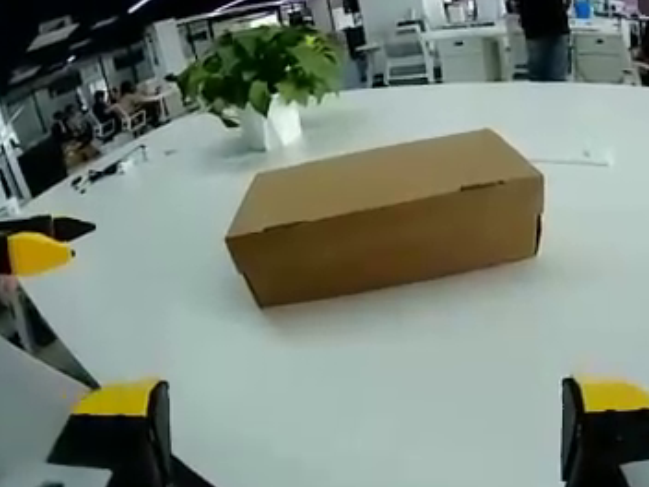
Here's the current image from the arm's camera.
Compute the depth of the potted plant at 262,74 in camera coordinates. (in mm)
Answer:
757mm, roughly.
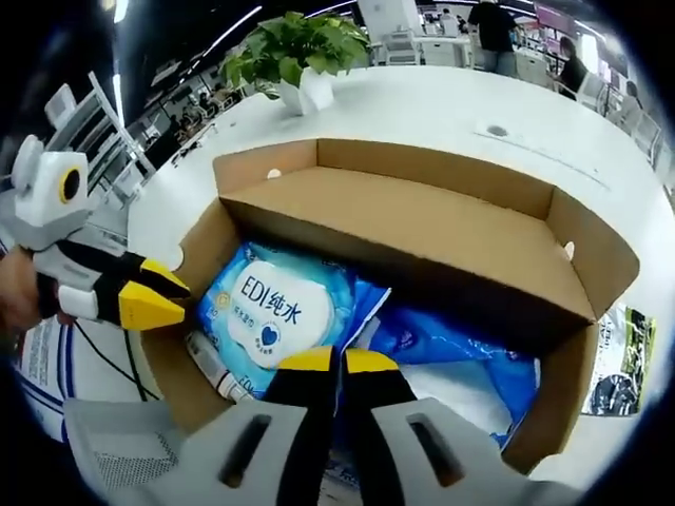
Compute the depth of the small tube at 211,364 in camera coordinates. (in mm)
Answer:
155mm, roughly.
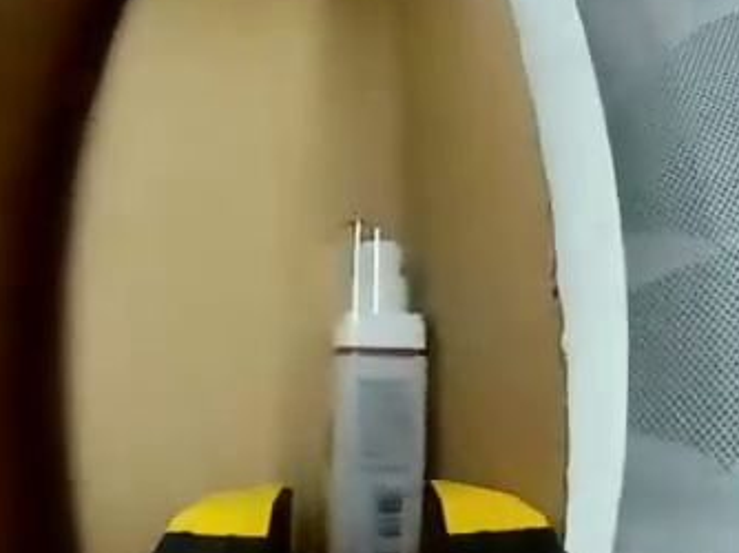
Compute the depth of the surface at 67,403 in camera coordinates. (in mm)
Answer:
131mm, roughly.
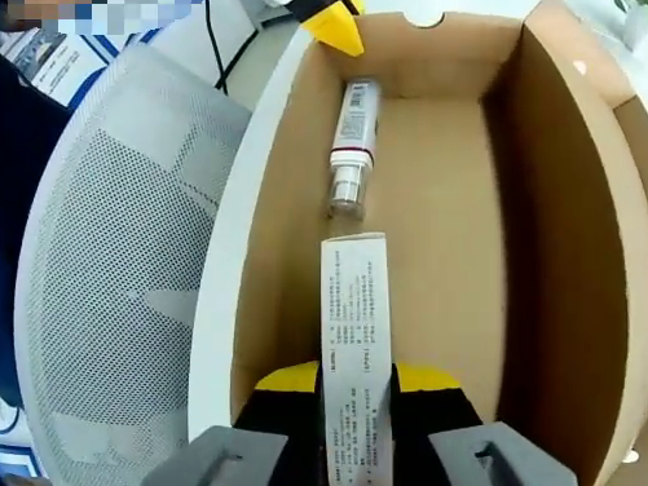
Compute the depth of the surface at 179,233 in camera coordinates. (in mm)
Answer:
246mm, roughly.
